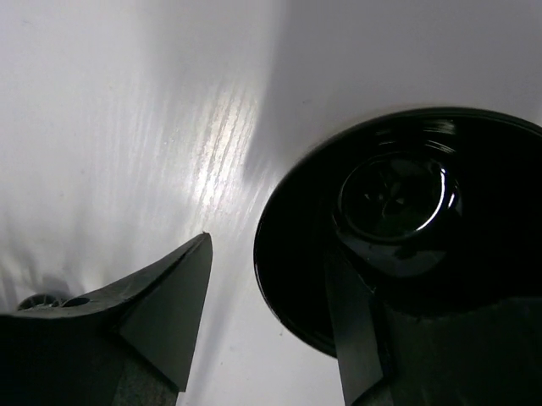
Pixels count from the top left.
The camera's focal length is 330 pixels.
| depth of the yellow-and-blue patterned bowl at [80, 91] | Yellow-and-blue patterned bowl not found. |
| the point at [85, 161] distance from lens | 0.177 m. |
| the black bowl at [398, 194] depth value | 0.151 m. |
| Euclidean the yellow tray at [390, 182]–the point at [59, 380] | Not in this picture. |
